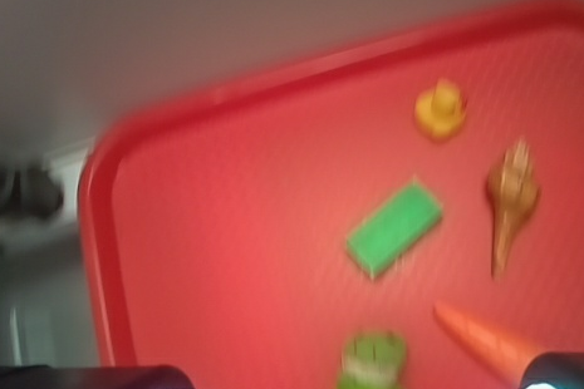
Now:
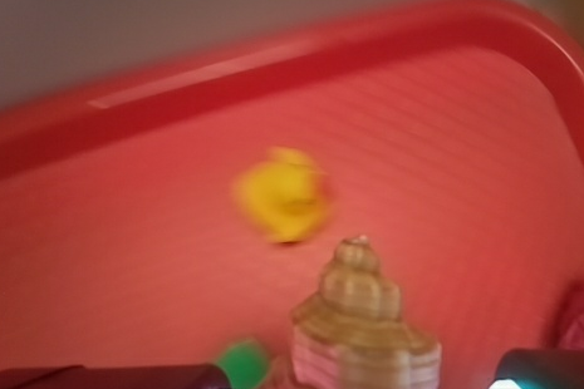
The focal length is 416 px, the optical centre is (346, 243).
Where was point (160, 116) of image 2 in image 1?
[367, 68]
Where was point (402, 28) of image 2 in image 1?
[511, 16]
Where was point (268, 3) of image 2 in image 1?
[434, 3]
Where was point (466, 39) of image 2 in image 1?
[552, 22]
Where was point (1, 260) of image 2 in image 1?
[277, 143]
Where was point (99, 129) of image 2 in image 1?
[335, 75]
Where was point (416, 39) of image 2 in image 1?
[520, 23]
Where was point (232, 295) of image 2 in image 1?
[405, 167]
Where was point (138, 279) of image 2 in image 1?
[353, 156]
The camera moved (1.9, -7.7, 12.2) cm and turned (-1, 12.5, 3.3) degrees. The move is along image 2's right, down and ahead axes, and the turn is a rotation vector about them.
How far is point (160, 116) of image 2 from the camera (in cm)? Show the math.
Match in image 1: (367, 68)
Lens distortion: small
With the camera's turn undone = (367, 68) rotated by (1, -12.5, -3.3) degrees = (265, 58)
Shift in x = 265 - 160 = 105 px
Pixels from centre = 265 - 346 = -81 px
Depth = (focal length * move right - pixels from centre * move ahead) / shift = (416 * 1.9 - (-81) * 12.2) / 105 = (790.4 - (-988.2)) / 105 = 1778.6 / 105 = 16.9 cm
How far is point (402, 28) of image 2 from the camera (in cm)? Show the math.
Match in image 1: (511, 16)
Lens distortion: too large to triangulate
Depth by eye ~ 17.1 cm
